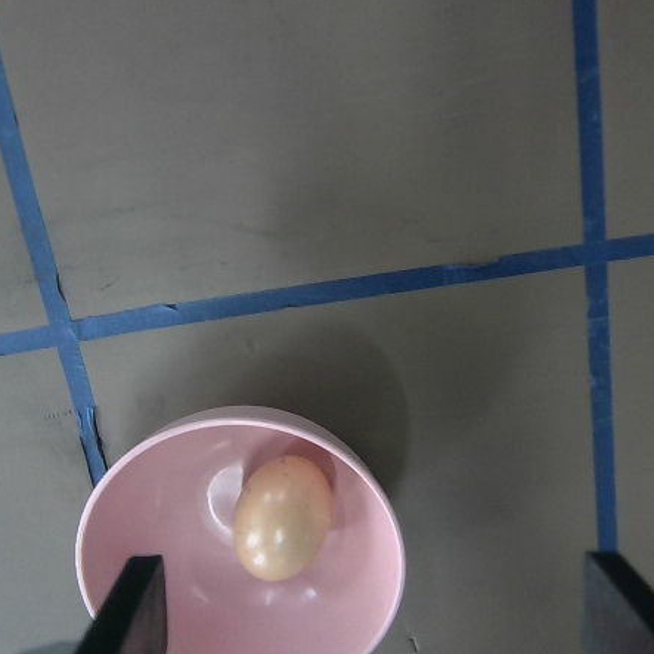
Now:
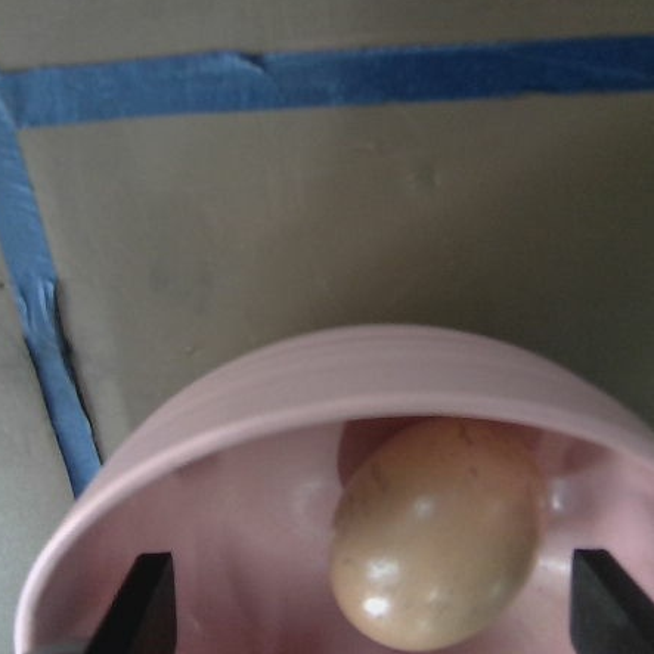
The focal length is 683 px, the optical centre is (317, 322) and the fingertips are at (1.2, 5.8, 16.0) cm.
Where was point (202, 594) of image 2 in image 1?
[179, 578]
